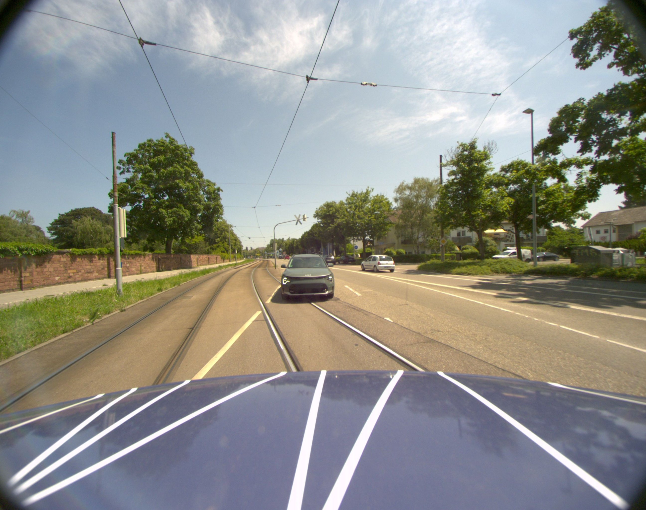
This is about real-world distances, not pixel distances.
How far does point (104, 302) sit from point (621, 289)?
65.0 feet

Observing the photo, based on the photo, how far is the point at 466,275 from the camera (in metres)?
15.5

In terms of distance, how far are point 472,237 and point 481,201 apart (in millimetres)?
29005

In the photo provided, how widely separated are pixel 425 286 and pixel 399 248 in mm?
31740

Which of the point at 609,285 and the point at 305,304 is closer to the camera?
the point at 305,304

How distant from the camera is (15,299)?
9.53m

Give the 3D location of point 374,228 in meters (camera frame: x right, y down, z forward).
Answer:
(7.56, -4.43, 34.39)

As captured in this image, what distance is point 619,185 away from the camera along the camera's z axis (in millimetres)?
9308

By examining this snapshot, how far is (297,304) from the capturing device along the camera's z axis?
25.1 feet

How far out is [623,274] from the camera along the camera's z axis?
10.5 metres

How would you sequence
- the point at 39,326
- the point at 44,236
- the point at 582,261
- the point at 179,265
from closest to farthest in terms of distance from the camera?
the point at 39,326 < the point at 582,261 < the point at 179,265 < the point at 44,236

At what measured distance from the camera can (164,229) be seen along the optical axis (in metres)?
26.7

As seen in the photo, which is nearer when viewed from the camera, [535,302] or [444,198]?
[535,302]

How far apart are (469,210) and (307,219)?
53.4 feet

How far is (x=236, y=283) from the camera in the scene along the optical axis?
45.7ft

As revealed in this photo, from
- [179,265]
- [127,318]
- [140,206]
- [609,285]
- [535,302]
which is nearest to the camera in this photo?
[127,318]

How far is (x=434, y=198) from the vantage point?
3161cm

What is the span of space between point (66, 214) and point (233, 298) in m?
86.2

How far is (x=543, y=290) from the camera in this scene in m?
9.60

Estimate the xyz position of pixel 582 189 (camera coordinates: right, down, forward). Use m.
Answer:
(13.83, -3.65, 12.16)

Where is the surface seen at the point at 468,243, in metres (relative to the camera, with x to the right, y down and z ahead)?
(26.86, -2.52, 42.22)

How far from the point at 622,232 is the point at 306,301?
76.2 meters

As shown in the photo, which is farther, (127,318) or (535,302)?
(535,302)
